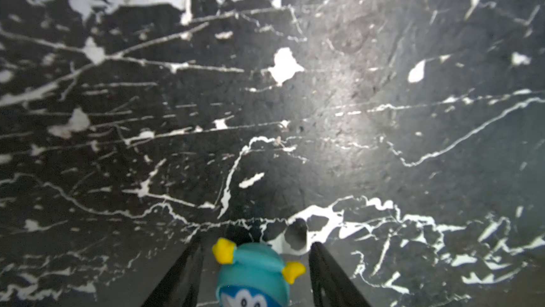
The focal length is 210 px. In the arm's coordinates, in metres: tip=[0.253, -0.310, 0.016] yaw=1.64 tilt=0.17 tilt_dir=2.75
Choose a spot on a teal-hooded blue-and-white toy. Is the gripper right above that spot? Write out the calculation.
Teal-hooded blue-and-white toy: at (256, 278)
Going straight down, the gripper lands at: (258, 253)
Offset right in the image: about -0.002 m
Offset up in the image: about 0.007 m, ignoring height (the point only appears below the landing spot because of the viewpoint)
Image right, in the arm's axes = (cos(yaw), sin(yaw)) = (cos(1.64), sin(1.64)) = (-0.069, 0.998)
Image up, in the arm's axes = (-sin(yaw), cos(yaw)) = (-0.998, -0.069)
Move = offset right * image right + offset up * image up = -0.002 * (-0.069, 0.998) + 0.007 * (-0.998, -0.069) = (-0.007, -0.002) m
Target = tip + move = (0.253, -0.310) + (-0.007, -0.002) = (0.246, -0.312) m
Length of the move = sqrt((-0.007)^2 + (-0.002)^2) = 0.007 m
Lined up (within 0.02 m)? 0.007 < 0.02, so yes
